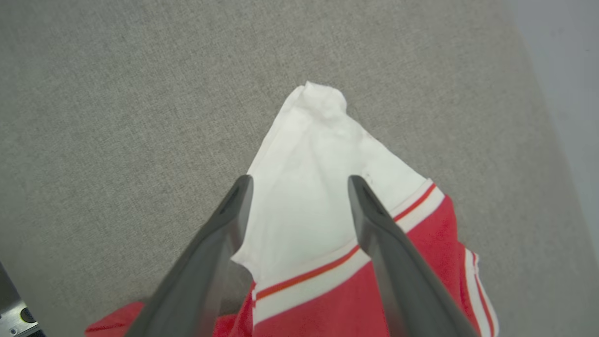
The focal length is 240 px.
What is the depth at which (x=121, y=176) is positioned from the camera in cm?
15.5

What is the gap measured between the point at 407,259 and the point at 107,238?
0.18 meters

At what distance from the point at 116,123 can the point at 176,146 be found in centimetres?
4.2

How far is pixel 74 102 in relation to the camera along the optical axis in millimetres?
150

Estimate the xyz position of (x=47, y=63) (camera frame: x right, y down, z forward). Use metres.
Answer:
(-0.167, -0.070, 0.148)

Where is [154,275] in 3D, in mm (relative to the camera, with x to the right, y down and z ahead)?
(-100, 74, 161)

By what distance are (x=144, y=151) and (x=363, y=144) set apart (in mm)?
150

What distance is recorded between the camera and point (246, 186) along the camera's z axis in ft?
0.33

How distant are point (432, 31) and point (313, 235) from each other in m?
0.19

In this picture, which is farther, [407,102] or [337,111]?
[407,102]

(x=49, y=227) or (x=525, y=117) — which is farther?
(x=525, y=117)

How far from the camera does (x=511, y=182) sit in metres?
0.21

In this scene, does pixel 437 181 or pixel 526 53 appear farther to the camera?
pixel 526 53

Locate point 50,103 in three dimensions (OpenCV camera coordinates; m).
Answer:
(-0.166, -0.043, 0.149)

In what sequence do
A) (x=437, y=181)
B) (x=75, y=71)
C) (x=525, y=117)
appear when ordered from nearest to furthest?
(x=75, y=71) < (x=437, y=181) < (x=525, y=117)

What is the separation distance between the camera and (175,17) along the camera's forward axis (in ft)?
0.51

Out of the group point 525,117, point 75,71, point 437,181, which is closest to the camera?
point 75,71

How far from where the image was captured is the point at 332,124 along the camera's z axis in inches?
6.62

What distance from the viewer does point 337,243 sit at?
168 millimetres

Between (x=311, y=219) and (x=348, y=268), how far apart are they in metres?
0.04

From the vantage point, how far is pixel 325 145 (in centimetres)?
16.8

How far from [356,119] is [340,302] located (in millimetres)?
130

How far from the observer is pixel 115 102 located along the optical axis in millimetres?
152
